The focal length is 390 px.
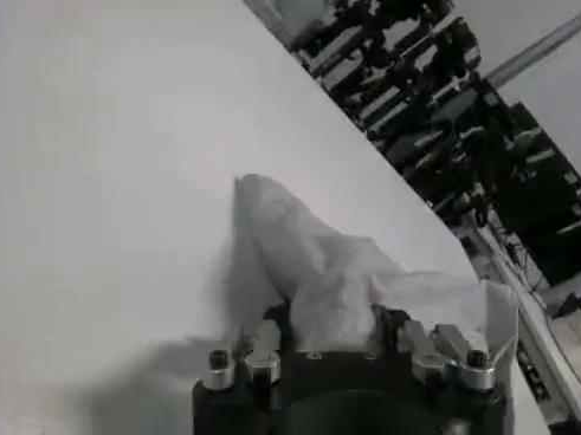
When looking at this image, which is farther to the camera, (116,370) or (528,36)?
(528,36)

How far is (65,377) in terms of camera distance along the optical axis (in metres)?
0.128

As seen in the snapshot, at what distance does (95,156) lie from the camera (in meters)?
0.186

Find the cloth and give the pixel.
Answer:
[322, 267]

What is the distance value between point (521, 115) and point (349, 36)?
1202mm

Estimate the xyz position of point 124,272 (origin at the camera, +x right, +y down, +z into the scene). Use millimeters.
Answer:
(-69, 23, 166)

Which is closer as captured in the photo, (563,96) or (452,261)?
(452,261)

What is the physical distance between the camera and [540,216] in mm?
1536

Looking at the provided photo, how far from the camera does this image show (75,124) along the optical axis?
187 millimetres

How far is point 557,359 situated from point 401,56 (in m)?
1.088

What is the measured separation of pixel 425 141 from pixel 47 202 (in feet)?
4.828

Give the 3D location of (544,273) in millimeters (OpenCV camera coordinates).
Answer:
(1310, 289, 1927)

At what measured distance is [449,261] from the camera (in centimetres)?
66.1

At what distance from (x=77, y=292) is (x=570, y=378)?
5.116 ft

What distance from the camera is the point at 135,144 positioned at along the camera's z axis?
0.211 meters

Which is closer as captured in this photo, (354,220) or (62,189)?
(62,189)

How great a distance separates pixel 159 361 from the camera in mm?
156

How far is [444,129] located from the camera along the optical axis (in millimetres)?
1387
